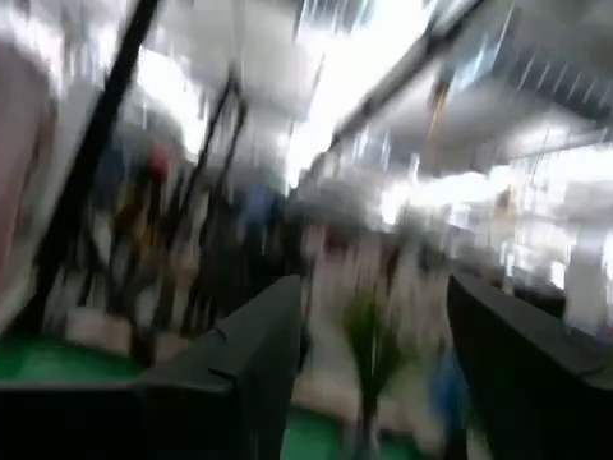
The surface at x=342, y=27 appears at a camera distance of 2.82 metres.
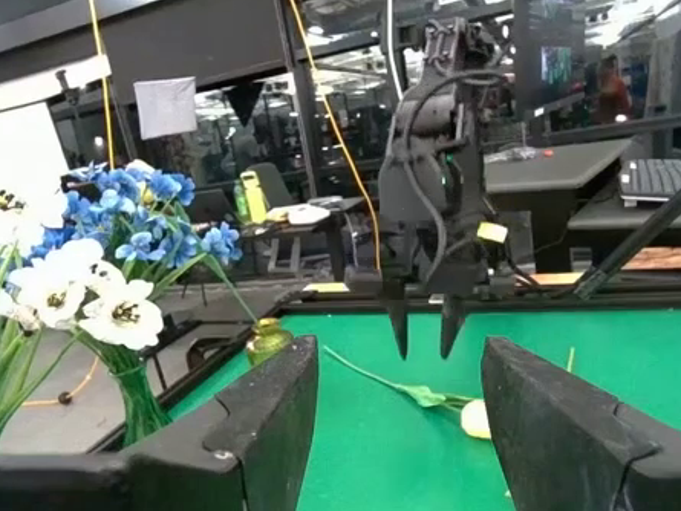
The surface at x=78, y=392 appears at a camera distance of 0.77 metres.
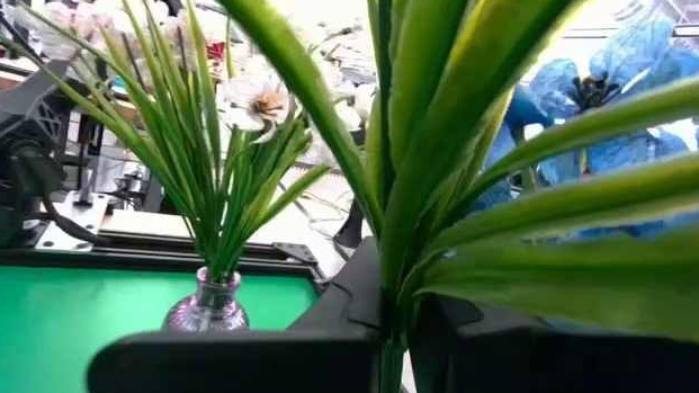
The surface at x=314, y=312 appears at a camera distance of 0.06 metres.
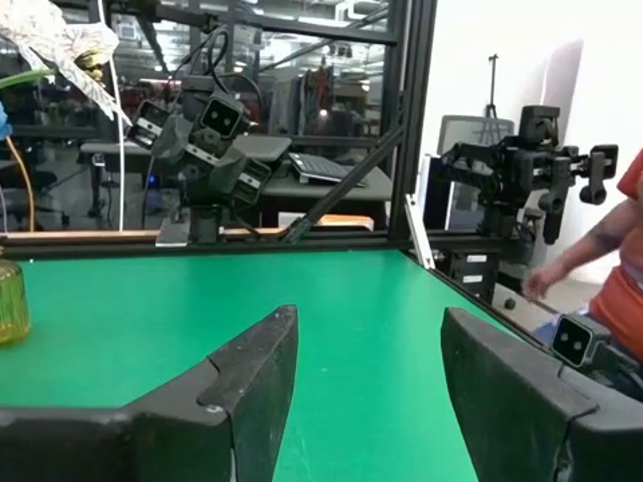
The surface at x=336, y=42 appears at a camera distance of 3.50 metres.
